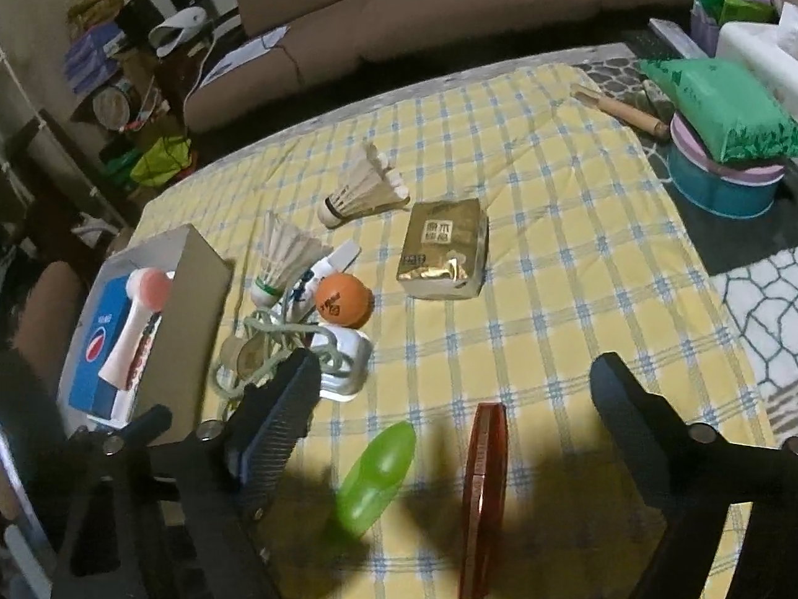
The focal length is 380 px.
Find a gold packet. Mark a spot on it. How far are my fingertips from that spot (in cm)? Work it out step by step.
Where the fingertips would meet: at (458, 353), depth ≈ 12.9 cm
Gold packet: at (442, 262), depth ≈ 25.2 cm
Forward = object depth − fingertip depth = 25.2 − 12.9 = 12.3 cm
Right of the fingertips ≈ -1.0 cm
Down from the fingertips ≈ -2.7 cm
Straight-line distance = √(forward² + right² + down²) = √(12.3² + (-1.0)² + (-2.7)²) = 12.6 cm
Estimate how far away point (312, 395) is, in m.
0.100
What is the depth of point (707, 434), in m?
0.064
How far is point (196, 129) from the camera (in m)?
0.927
